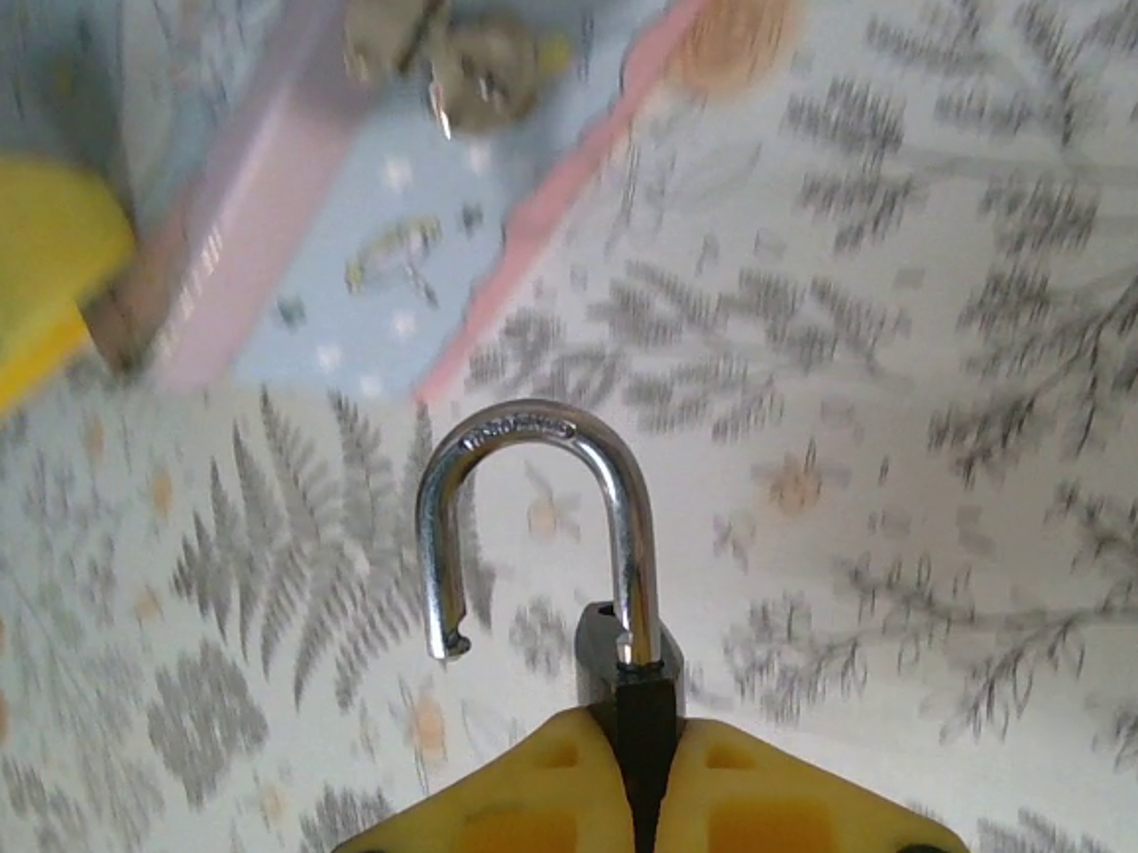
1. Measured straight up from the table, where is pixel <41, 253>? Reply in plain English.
Relative to the table, the height of pixel <41, 253> is 9.2 centimeters.
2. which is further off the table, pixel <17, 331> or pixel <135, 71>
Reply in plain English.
The one that's higher is pixel <17, 331>.
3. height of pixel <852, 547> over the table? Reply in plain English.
Measured up from the table, pixel <852, 547> is at 0.0 centimeters.
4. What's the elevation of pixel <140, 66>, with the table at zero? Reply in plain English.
Pixel <140, 66> is 7.3 centimeters above the table.
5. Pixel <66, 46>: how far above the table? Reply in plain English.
Pixel <66, 46> is 7.4 centimeters above the table.
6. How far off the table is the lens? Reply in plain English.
The lens's height over the table is 14.5 centimeters.
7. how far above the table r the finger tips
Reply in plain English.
The fingertips are 6.5 centimeters off the table.
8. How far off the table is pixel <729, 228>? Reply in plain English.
Measured up from the table, pixel <729, 228> is at 0.0 centimeters.
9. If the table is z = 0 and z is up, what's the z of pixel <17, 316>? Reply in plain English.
Measured up from the table, pixel <17, 316> is at 9.6 centimeters.
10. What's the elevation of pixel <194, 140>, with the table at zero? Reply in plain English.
Measured up from the table, pixel <194, 140> is at 7.3 centimeters.
